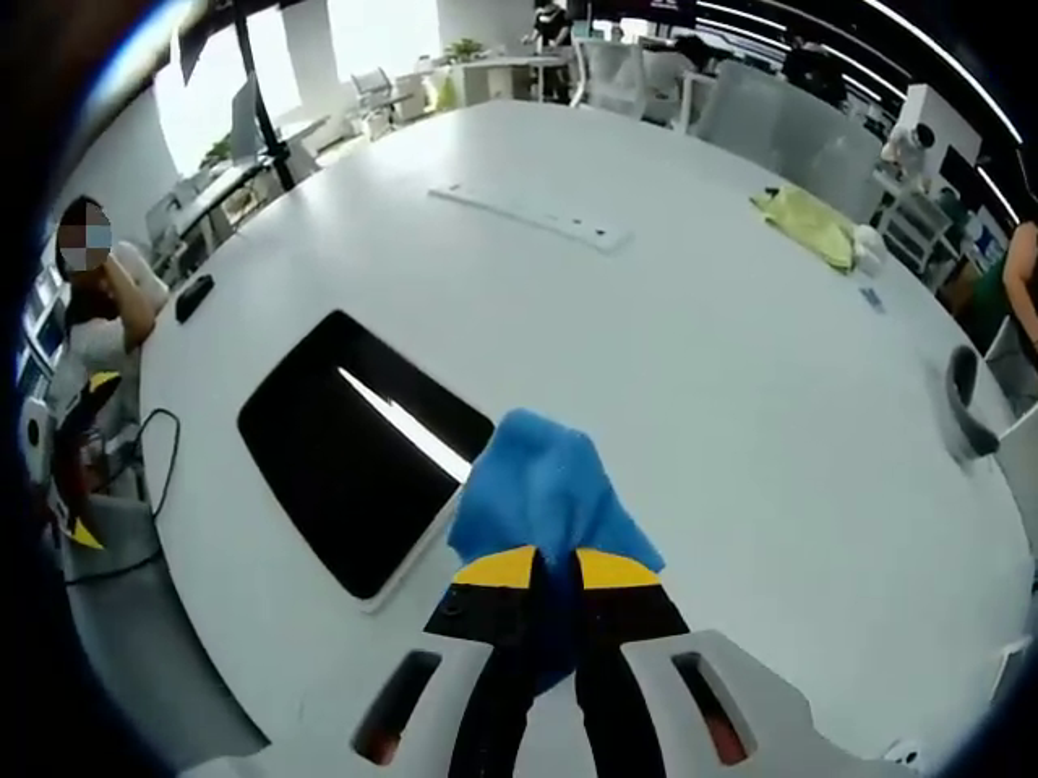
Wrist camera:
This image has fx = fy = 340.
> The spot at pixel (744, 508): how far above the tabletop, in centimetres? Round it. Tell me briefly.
It's 0 cm up.
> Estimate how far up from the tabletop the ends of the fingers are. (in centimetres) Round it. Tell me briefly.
The tips are 8 cm up.
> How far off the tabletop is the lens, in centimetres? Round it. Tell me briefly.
The camera is at 21 cm.
